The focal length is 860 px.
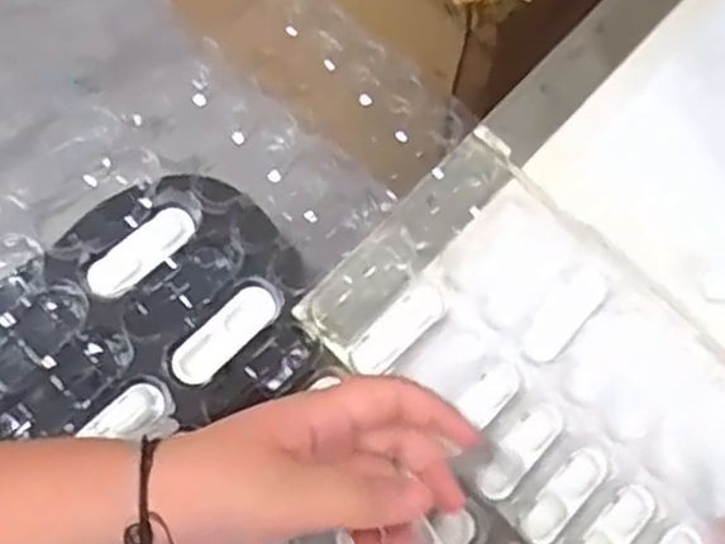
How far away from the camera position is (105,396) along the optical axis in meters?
0.415

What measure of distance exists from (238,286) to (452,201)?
0.143m

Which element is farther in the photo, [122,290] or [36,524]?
[122,290]

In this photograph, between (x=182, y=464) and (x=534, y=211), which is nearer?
(x=182, y=464)

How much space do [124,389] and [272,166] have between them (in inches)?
5.88

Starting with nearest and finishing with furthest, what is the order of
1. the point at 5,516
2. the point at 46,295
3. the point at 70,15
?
the point at 5,516 → the point at 46,295 → the point at 70,15

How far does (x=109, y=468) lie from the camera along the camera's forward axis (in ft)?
1.145

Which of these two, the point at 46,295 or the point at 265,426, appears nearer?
the point at 265,426

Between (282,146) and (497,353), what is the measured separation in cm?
16.9

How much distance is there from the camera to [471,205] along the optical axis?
0.511m

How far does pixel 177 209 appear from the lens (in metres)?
0.455

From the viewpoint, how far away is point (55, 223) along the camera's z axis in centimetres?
43.6

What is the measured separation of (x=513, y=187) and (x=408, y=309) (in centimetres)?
10.7

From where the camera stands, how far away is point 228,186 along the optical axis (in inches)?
18.52

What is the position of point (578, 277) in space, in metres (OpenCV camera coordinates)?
(0.125, 0.003, 0.501)

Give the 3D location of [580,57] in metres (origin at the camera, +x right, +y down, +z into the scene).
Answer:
(0.141, -0.139, 0.560)

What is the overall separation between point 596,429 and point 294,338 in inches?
6.98

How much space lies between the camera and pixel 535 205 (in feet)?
1.699

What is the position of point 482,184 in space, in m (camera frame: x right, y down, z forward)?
(0.071, -0.052, 0.509)

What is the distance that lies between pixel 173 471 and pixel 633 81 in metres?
0.375

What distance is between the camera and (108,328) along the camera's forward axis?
429 mm

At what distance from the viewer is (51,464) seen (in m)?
0.351

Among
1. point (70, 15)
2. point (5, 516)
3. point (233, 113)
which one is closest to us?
point (5, 516)
